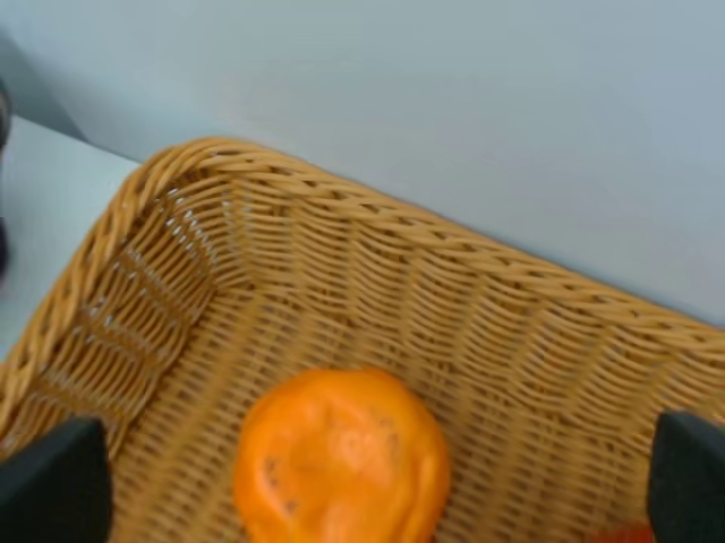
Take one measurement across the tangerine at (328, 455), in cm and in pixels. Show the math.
Real size ≈ 6.8 cm
Opposite edges: (236, 455), (448, 455)
Apparent size = 448 − 236 = 212 px
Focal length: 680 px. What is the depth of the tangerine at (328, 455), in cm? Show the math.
Depth = focal length × real size / apparent size = 680 × 6.8 / 212 = 21.8 cm
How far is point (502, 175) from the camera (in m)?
0.232
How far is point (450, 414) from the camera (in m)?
0.284
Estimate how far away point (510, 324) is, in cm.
26.0
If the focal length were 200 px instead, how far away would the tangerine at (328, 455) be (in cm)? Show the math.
Depth = focal length × real size / apparent size = 200 × 6.8 / 212 = 6.4 cm
